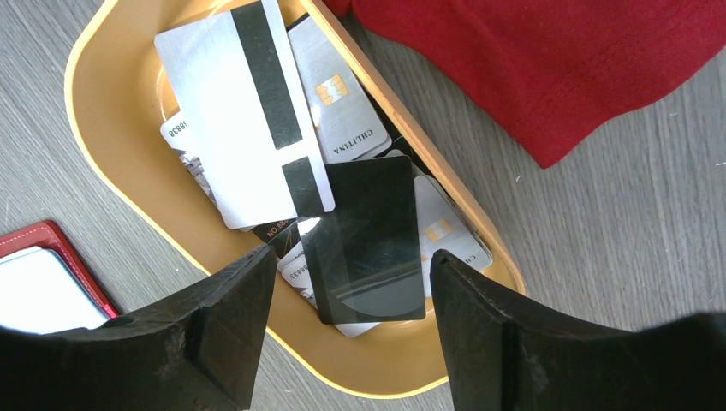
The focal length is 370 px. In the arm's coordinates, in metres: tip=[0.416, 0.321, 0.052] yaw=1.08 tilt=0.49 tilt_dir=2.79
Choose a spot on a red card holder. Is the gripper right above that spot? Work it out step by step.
Red card holder: at (41, 235)
Going straight down, the gripper lands at: (354, 233)
Offset right in the picture ≈ -0.176 m
Offset up in the picture ≈ -0.017 m
Picture right, in the arm's axes = (cos(yaw), sin(yaw)) = (cos(1.08), sin(1.08)) = (0.471, 0.882)
Picture up, in the arm's axes = (-sin(yaw), cos(yaw)) = (-0.882, 0.471)
Move = offset right * picture right + offset up * picture up = -0.176 * (0.471, 0.882) + (-0.017) * (-0.882, 0.471) = (-0.068, -0.163) m
New position = tip + move = (0.416, 0.321) + (-0.068, -0.163) = (0.348, 0.158) m
Distance to move = sqrt((-0.068)^2 + (-0.163)^2) = 0.177 m
Lined up (within 0.02 m)? 0.177 >= 0.02, so no
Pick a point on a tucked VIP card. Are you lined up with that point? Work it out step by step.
Tucked VIP card: at (228, 59)
Going straight down, the gripper lands at: (354, 233)
Offset right in the picture ≈ -0.049 m
Offset up in the picture ≈ 0.073 m
Picture right, in the arm's axes = (cos(yaw), sin(yaw)) = (cos(1.08), sin(1.08)) = (0.471, 0.882)
Picture up, in the arm's axes = (-sin(yaw), cos(yaw)) = (-0.882, 0.471)
Move = offset right * picture right + offset up * picture up = -0.049 * (0.471, 0.882) + 0.073 * (-0.882, 0.471) = (-0.087, -0.009) m
New position = tip + move = (0.416, 0.321) + (-0.087, -0.009) = (0.329, 0.312) m
Distance to move = sqrt((-0.087)^2 + (-0.009)^2) = 0.087 m
Lined up (within 0.02 m)? 0.087 >= 0.02, so no
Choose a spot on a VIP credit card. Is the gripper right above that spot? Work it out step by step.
VIP credit card: at (348, 126)
Going straight down, the gripper lands at: (354, 233)
Offset right in the picture ≈ -0.002 m
Offset up in the picture ≈ 0.049 m
Picture right, in the arm's axes = (cos(yaw), sin(yaw)) = (cos(1.08), sin(1.08)) = (0.471, 0.882)
Picture up, in the arm's axes = (-sin(yaw), cos(yaw)) = (-0.882, 0.471)
Move = offset right * picture right + offset up * picture up = -0.002 * (0.471, 0.882) + 0.049 * (-0.882, 0.471) = (-0.044, 0.021) m
New position = tip + move = (0.416, 0.321) + (-0.044, 0.021) = (0.372, 0.342) m
Distance to move = sqrt((-0.044)^2 + 0.021^2) = 0.049 m
Lined up (within 0.02 m)? 0.049 >= 0.02, so no
